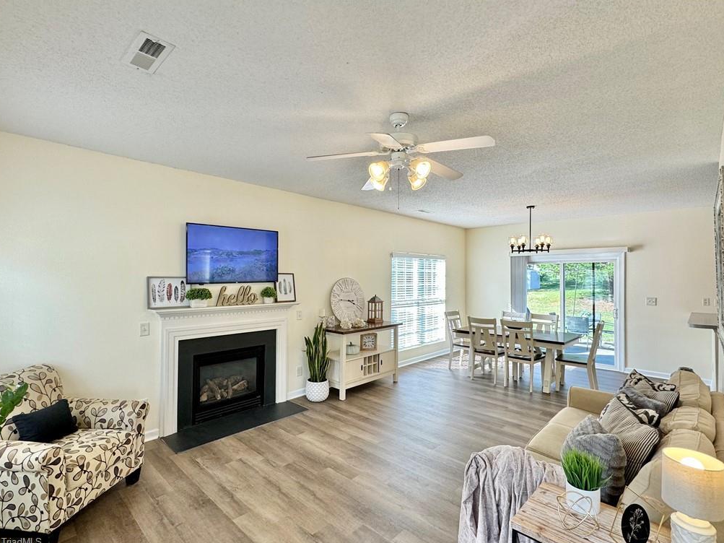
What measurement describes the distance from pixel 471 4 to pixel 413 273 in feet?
17.6

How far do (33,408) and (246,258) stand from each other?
2.17 metres

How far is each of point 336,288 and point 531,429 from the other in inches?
114

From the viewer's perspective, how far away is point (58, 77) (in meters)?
1.90

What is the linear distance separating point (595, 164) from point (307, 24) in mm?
3069

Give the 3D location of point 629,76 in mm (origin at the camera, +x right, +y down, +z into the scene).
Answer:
(1422, -1037, 1869)

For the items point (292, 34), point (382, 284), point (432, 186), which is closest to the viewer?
point (292, 34)

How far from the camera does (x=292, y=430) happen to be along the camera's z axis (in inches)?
141

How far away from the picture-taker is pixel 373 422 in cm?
382

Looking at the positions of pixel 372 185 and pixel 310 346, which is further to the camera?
pixel 310 346

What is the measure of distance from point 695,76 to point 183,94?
2.84 meters

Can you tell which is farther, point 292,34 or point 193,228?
point 193,228

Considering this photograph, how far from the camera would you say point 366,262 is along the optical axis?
559 centimetres

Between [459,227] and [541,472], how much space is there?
6.33 m

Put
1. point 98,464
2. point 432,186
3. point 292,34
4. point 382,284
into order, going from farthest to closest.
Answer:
point 382,284 > point 432,186 > point 98,464 > point 292,34

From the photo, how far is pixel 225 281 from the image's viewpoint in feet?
12.7

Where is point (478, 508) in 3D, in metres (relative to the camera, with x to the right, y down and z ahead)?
(0.60, 1.22, 1.80)

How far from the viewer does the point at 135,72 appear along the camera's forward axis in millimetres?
1855

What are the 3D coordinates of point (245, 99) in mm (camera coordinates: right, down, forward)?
(-711, -1052, 2134)

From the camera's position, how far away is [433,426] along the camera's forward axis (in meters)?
3.72

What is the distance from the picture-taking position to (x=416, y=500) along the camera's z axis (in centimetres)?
248

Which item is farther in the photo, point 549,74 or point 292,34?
point 549,74

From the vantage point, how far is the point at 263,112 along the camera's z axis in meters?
2.30
